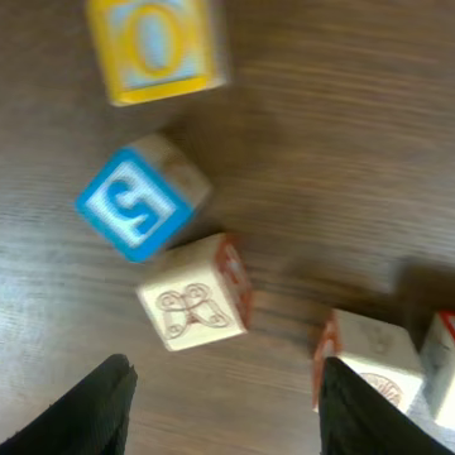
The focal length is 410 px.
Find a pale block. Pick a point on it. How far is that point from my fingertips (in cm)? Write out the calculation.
Where the fingertips would meet: at (221, 376), depth ≈ 9.5 cm
Pale block: at (194, 291), depth ≈ 14.3 cm
Forward = object depth - fingertip depth = 14.3 - 9.5 = 4.8 cm
Right of the fingertips ≈ -1.0 cm
Down from the fingertips ≈ -1.2 cm
Total distance = sqrt(forward^2 + right^2 + down^2) = sqrt(4.8^2 + (-1.0)^2 + (-1.2)^2) = 5.0 cm
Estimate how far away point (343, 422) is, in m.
0.077
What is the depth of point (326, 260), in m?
0.163
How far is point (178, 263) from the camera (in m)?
0.150
